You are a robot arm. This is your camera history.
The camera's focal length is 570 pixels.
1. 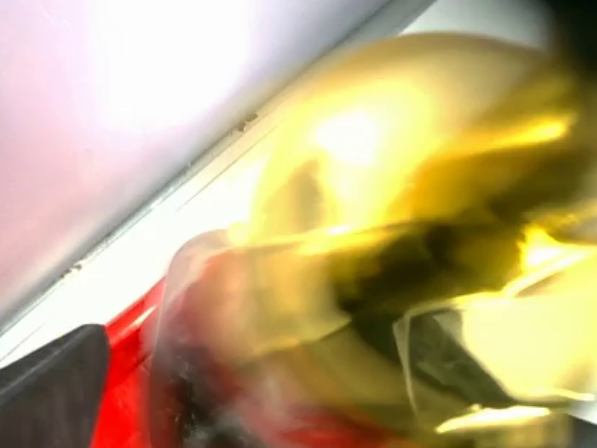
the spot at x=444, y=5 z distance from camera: 42 cm
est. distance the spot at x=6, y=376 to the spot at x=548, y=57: 43 cm
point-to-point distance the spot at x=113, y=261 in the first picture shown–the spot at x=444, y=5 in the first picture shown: 29 cm
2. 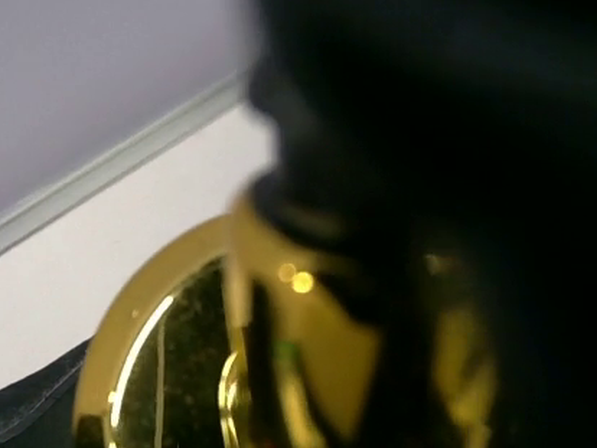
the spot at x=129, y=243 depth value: 53 cm
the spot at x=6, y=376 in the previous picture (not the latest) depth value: 10 cm
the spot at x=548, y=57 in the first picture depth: 42 cm
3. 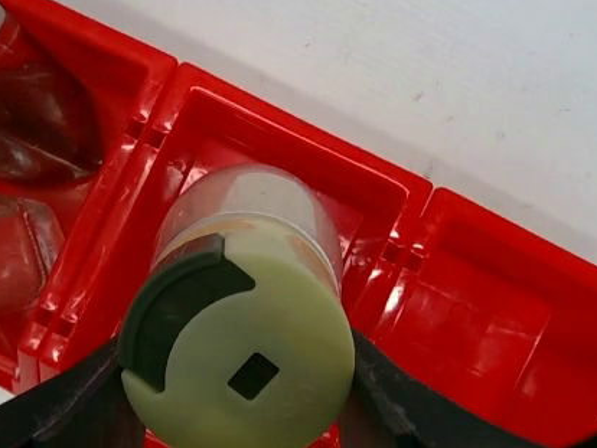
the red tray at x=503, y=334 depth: 32 cm
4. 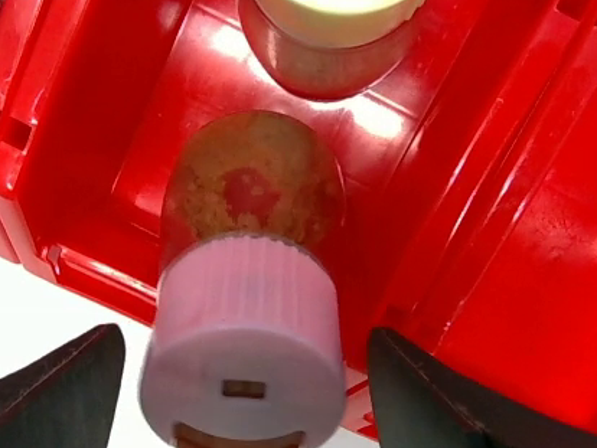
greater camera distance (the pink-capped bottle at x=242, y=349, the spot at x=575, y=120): the spot at x=575, y=120
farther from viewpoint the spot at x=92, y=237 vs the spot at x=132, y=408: the spot at x=132, y=408
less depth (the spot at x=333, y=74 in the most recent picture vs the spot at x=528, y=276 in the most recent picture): the spot at x=333, y=74 in the most recent picture
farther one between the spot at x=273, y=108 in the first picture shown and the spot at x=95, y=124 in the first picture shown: the spot at x=273, y=108 in the first picture shown
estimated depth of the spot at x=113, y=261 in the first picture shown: 32 cm
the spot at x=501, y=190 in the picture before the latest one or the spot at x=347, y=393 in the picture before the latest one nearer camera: the spot at x=347, y=393 in the picture before the latest one
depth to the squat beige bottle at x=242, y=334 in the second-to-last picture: 11 cm
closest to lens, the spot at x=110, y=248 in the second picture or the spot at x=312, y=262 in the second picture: the spot at x=312, y=262 in the second picture
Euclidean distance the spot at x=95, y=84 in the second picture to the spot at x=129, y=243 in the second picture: 15 cm
